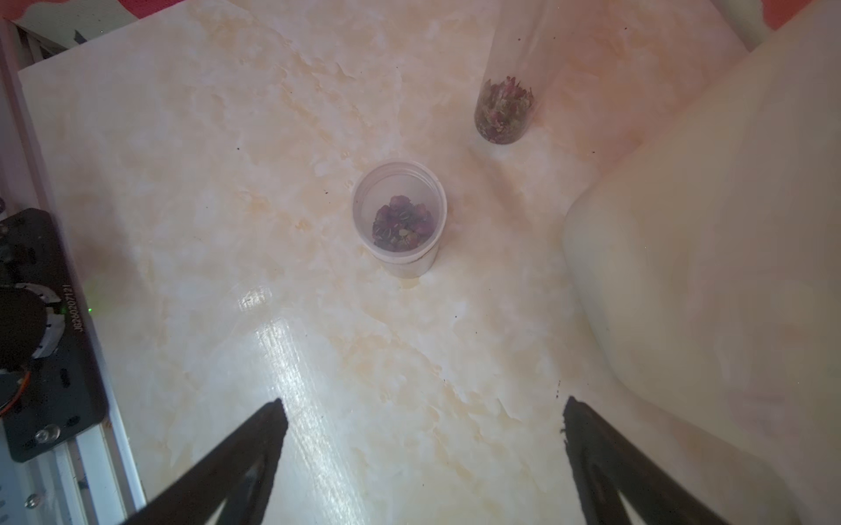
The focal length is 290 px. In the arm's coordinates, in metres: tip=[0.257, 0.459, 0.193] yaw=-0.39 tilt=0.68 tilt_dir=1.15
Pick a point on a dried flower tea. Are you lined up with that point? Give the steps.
Dried flower tea: at (506, 103)
Going straight down, the gripper lands at: (420, 358)
Error right in the picture ≈ 0.072 m
Error up in the picture ≈ 0.201 m
Picture right, in the arm's axes = (cos(yaw), sin(yaw)) = (cos(-0.39), sin(-0.39)) = (0.925, -0.380)
Picture up, in the arm's axes = (-sin(yaw), cos(yaw)) = (0.380, 0.925)
Move = error right × picture right + error up × picture up = 0.072 × (0.925, -0.380) + 0.201 × (0.380, 0.925) = (0.143, 0.159) m
New position = tip + move = (0.257, 0.459) + (0.143, 0.159) = (0.400, 0.618) m
Length of the move = √(0.143² + 0.159²) = 0.214 m
Lined up (within 0.02 m)? 0.214 ≥ 0.02, so no
